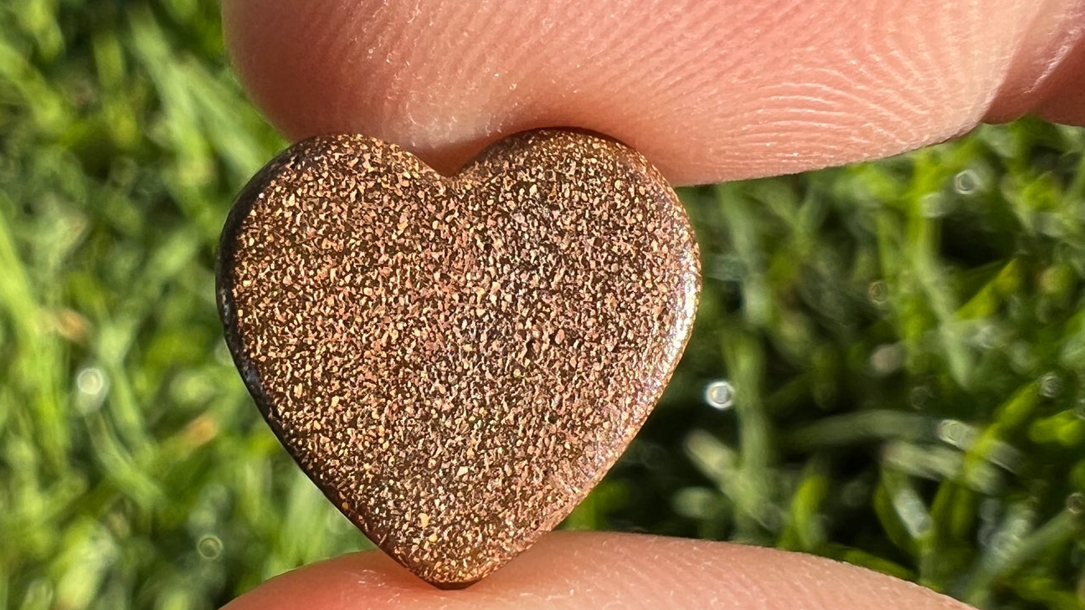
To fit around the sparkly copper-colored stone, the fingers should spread 1.4 centimetres.
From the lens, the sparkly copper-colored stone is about 6.0 centimetres away.
